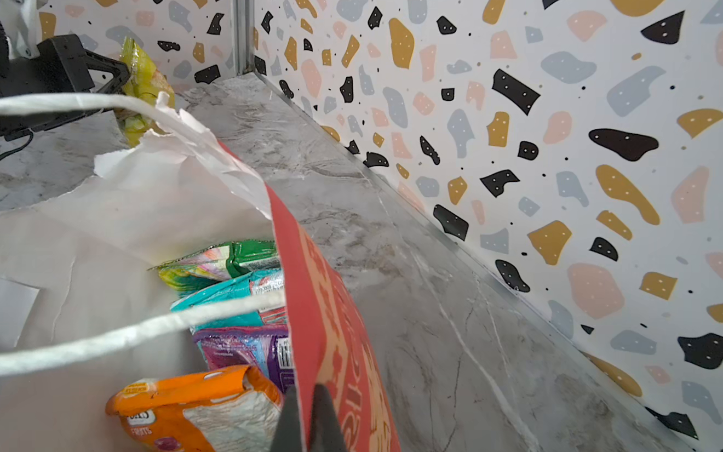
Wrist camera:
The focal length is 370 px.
range to the yellow-green packet located at column 217, row 261 (cm) ... 24
shallower of the spot at column 195, row 103 and the purple packet located at column 244, row 348 ... purple packet located at column 244, row 348
nearer item, the orange packet located at column 199, row 415 vs the spot at column 518, row 317 ... orange packet located at column 199, row 415
the spot at column 539, row 6 distance to camera (cm) ... 37
range to the spot at column 243, row 405 (cm) ... 18
